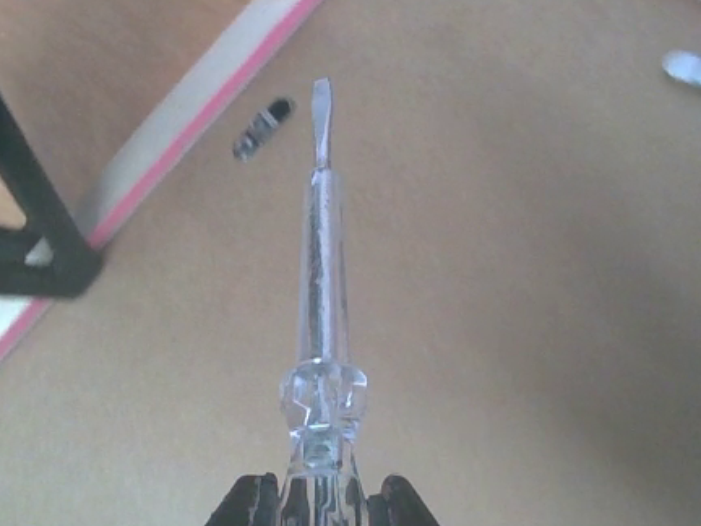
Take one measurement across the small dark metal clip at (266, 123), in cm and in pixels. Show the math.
True size ≈ 2.6 cm
Endpoints: (236, 158), (288, 98)
Size in the image = √((288 − 236)² + (158 − 98)²) = 79 px
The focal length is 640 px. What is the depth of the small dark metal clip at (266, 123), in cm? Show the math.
Depth = focal length × true size ÷ size in the image = 640 × 2.6 ÷ 79 = 21.1 cm
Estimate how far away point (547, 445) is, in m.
0.17
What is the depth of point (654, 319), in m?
0.17
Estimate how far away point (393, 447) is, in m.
0.18
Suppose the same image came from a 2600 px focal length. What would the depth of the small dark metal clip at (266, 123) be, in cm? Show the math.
Depth = focal length × true size ÷ size in the image = 2600 × 2.6 ÷ 79 = 85.6 cm
